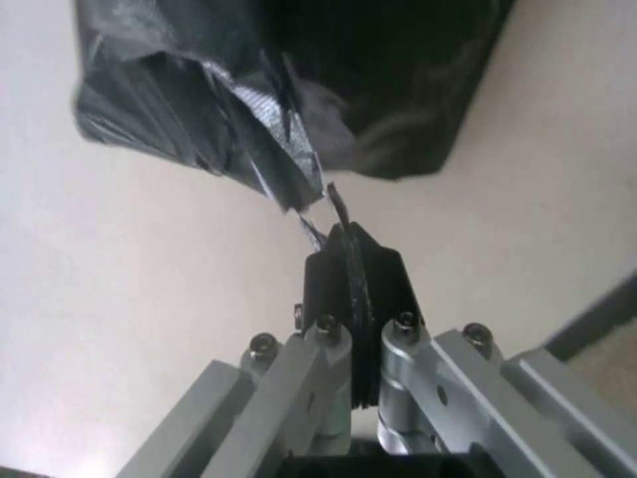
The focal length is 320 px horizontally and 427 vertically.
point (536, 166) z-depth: 372 millimeters.
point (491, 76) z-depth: 322 millimeters.
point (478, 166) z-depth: 378 millimeters.
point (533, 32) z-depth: 297 millimeters.
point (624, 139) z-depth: 344 millimeters.
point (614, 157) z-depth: 356 millimeters.
